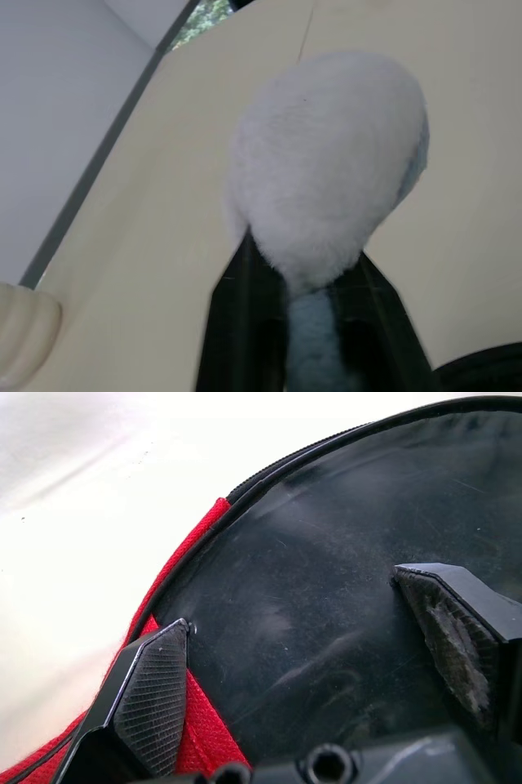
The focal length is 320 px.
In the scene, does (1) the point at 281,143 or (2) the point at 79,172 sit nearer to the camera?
(1) the point at 281,143

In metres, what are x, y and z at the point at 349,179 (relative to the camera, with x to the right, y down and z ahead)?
(0.017, -0.004, 0.062)

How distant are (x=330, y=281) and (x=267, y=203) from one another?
0.065 ft

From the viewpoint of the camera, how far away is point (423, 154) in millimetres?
70

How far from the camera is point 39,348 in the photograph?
0.319m

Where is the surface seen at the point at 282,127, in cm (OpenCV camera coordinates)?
(0.4, -1.6, 7.0)

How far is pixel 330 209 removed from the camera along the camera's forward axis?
0.062 meters

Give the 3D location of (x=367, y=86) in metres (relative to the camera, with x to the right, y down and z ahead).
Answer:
(0.023, -0.024, 0.069)

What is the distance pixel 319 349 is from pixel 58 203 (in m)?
0.674

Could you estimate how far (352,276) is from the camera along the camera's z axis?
0.209 feet

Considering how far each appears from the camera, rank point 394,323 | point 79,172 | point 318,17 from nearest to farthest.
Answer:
1. point 394,323
2. point 318,17
3. point 79,172

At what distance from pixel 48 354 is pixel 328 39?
1.388 ft

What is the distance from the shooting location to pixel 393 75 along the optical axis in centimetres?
7.2

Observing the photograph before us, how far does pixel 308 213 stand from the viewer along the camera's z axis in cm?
6.2

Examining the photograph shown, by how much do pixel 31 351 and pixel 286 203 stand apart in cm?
37.3

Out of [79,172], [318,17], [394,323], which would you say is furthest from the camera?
[79,172]

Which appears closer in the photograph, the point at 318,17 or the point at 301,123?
the point at 301,123

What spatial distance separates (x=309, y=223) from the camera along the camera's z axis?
0.062 m

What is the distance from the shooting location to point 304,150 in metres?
0.065

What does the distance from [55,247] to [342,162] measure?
661 mm

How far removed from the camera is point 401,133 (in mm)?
67

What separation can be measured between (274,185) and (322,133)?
0.57 inches

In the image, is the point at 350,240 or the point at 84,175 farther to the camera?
the point at 84,175
